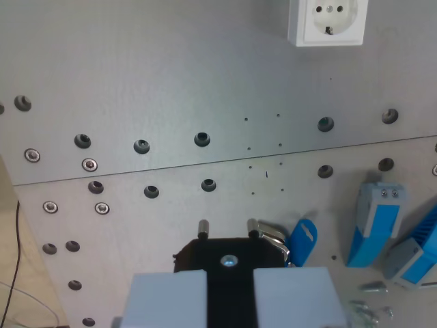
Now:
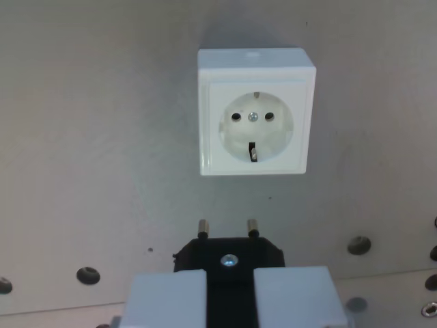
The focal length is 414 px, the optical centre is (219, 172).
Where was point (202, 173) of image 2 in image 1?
[296, 45]
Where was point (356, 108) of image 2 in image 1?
[391, 11]
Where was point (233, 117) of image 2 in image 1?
[317, 9]
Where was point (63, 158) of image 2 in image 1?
[196, 48]
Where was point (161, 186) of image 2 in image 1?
[258, 69]
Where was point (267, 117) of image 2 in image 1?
[338, 9]
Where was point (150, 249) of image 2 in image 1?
[245, 119]
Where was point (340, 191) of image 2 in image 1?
[378, 73]
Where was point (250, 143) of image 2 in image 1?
[327, 27]
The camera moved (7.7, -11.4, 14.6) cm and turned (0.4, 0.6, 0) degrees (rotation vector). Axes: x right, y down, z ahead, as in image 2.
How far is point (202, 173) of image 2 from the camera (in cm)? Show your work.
Same point in image 1: (296, 45)
Lens distortion: small
Without the rotation = (296, 45) rotated by (-0.4, -0.6, 0) degrees = (291, 48)
Disparity in y = 48 - 173 = -125 px
Pixels from centre = 48 - 172 = -124 px
Depth = (focal length · move down - pixels from centre · move ahead) / disparity = (414 · (-11.4) - (-124) · 14.6) / (-125) = (-4719.6 - (-1810.4)) / (-125) = -2909.2 / (-125) = 23.3 cm
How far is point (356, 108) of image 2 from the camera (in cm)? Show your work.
Same point in image 1: (391, 11)
Lens distortion: small
Without the rotation = (391, 11) rotated by (-0.4, -0.6, 0) degrees = (385, 15)
Disparity in y = 15 - 108 = -93 px
Pixels from centre = 15 - 172 = -157 px
Depth = (focal length · move down - pixels from centre · move ahead) / disparity = (414 · (-11.4) - (-157) · 14.6) / (-93) = (-4719.6 - (-2292.2)) / (-93) = -2427.4 / (-93) = 26.1 cm
